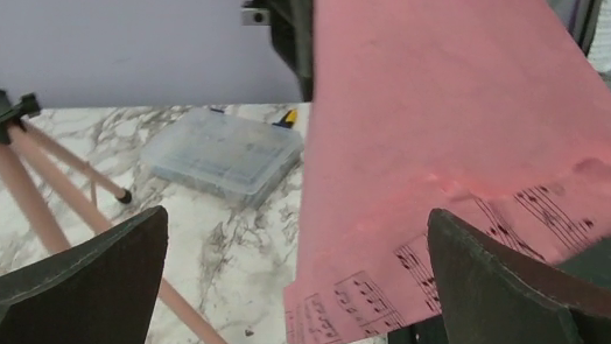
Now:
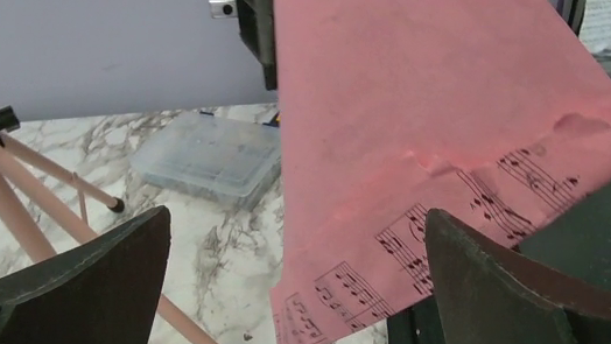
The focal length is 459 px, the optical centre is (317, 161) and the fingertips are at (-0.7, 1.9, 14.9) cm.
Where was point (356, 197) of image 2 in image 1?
[380, 212]
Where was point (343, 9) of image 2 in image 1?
[382, 35]
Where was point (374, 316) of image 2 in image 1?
[387, 325]
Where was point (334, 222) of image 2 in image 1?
[356, 232]
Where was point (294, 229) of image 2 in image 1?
[318, 234]
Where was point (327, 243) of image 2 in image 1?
[348, 251]
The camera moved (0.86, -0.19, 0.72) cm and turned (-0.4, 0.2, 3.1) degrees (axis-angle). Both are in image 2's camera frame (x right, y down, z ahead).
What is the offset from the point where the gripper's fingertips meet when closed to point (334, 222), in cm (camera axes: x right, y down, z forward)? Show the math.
Match in image 1: (356, 232)
Lens distortion: too large to triangulate
Depth ≈ 18.6 cm
Right of the camera = (x - centre x) * depth / focal length = (334 - 317) * 18.6 / 459 = 0.7 cm
Down from the camera = (y - centre y) * depth / focal length = (222 - 161) * 18.6 / 459 = 2.5 cm
Offset = (right, down, depth) - fingertips = (0.7, 2.5, 18.6) - (-0.7, 1.9, 14.9) = (1.4, 0.6, 3.7) cm
Would the fingertips close on that exact spot? no
